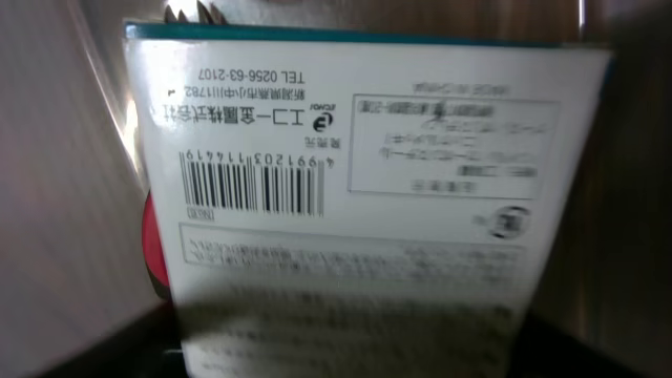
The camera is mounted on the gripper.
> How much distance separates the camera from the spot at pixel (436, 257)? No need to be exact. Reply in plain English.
Relative to the camera, the spot at pixel (436, 257) sits at a depth of 0.07 m.
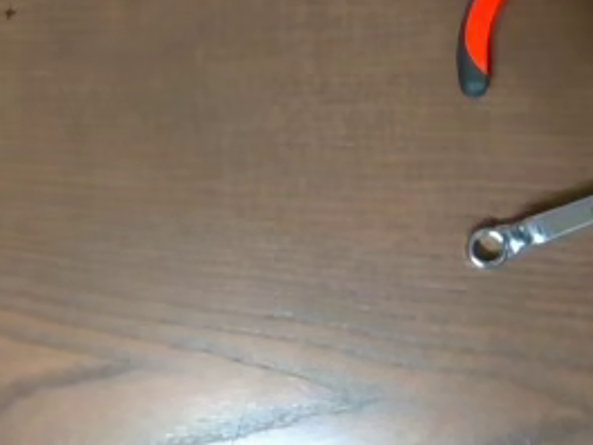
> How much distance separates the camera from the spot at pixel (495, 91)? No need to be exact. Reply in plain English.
Relative to the camera, the spot at pixel (495, 91) sits at a depth of 0.30 m.
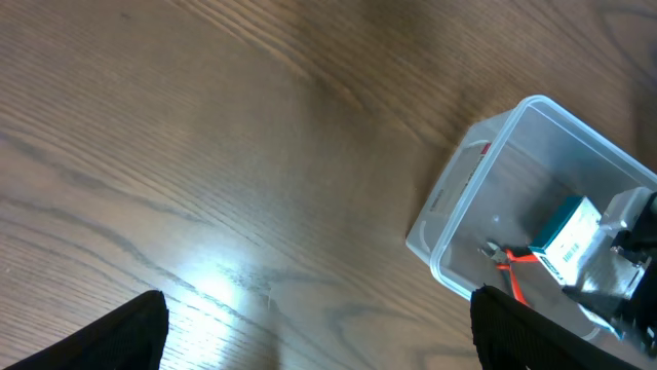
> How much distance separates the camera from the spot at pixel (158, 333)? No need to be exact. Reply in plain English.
Relative to the camera, the spot at pixel (158, 333) sits at a depth of 0.09 m.
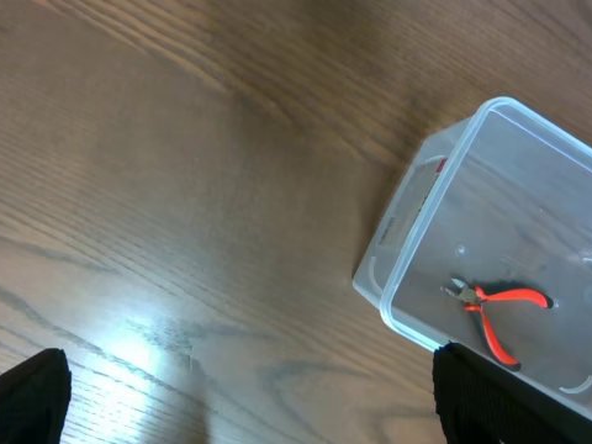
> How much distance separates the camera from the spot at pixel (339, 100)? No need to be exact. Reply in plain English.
Relative to the camera, the spot at pixel (339, 100) sits at a depth of 0.37 m.
